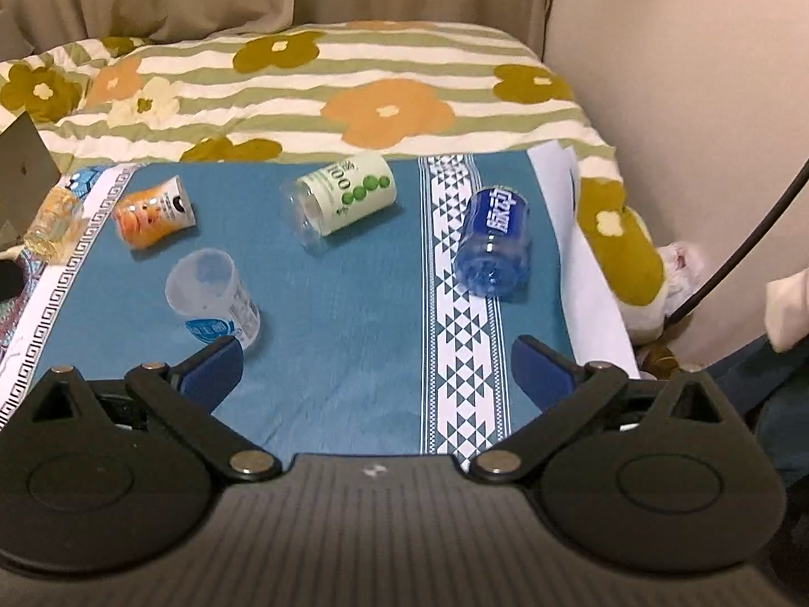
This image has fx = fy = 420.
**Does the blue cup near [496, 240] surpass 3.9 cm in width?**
yes

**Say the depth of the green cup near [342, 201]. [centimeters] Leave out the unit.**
39.0

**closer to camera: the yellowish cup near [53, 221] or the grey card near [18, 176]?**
yellowish cup

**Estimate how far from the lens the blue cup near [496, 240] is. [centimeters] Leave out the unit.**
33.8

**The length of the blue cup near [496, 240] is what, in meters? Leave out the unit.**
0.104

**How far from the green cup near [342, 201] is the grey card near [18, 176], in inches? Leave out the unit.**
31.6

